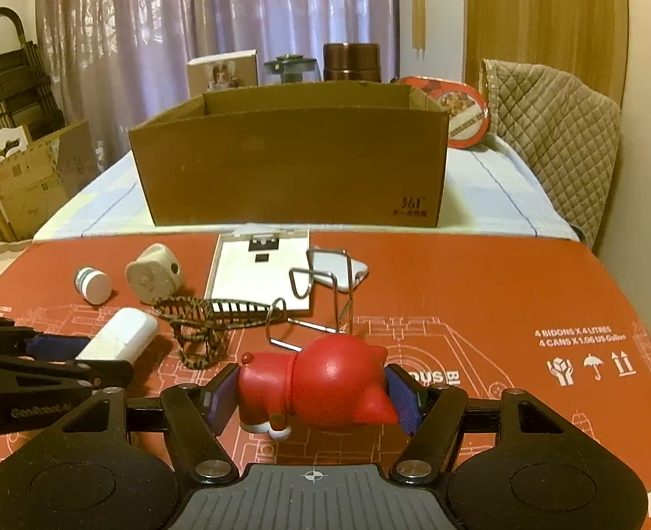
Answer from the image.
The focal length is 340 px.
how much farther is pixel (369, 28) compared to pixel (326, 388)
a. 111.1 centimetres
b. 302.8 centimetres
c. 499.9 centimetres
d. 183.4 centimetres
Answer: a.
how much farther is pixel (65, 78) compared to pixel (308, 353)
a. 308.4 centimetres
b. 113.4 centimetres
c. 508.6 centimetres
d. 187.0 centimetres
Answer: b.
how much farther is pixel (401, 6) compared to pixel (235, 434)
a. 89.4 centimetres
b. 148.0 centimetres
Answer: a.
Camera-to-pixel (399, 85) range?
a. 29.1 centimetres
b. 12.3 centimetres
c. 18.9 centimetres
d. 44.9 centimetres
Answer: d.
